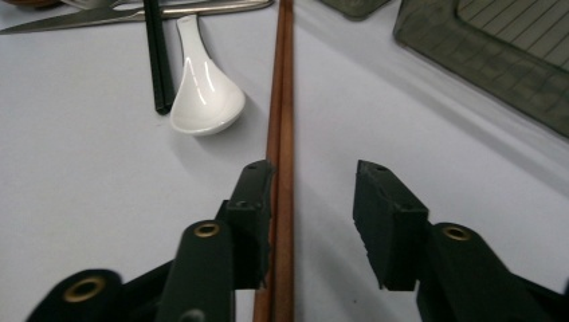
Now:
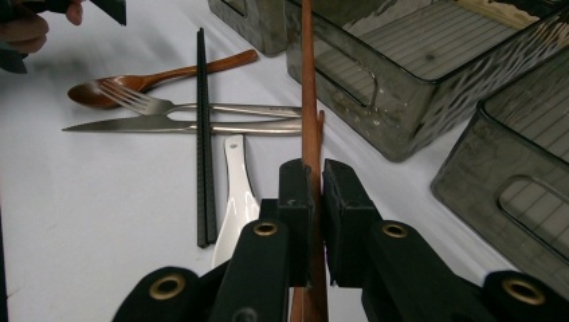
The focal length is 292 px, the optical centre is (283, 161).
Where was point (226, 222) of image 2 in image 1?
[182, 87]
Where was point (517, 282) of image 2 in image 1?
on the gripper
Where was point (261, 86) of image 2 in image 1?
out of view
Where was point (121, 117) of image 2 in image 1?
[60, 14]
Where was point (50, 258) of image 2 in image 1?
out of view
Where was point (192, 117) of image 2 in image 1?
[139, 5]
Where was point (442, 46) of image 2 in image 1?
out of view
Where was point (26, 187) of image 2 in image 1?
out of view
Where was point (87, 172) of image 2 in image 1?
[28, 68]
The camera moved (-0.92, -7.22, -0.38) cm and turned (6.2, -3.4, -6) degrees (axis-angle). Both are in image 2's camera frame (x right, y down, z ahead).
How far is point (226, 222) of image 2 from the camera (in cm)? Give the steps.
Same point in image 1: (182, 87)
Lens distortion: small
Corrected for the turn = (182, 87) rotated by (-6.2, 3.4, 6) degrees = (209, 112)
Shift in y = 112 − 222 = -110 px
Pixels from centre = 112 − 161 = -49 px
Depth = (focal length × move down − pixels from centre × move ahead) / shift = (292 × (-7.22) − (-49) × (-0.38)) / (-110) = (-2108.24 − 18.62) / (-110) = -2126.86 / (-110) = 19.3 cm
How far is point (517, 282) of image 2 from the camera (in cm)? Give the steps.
Same point in image 1: it moves with the camera, so can't triangulate
Depth ≈ 5.6 cm
